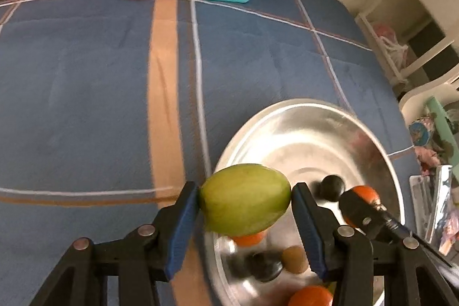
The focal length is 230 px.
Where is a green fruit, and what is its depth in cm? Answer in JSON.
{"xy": [244, 199], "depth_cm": 10.1}
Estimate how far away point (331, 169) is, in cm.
23.0
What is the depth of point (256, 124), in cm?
17.4
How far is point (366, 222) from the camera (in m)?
0.13
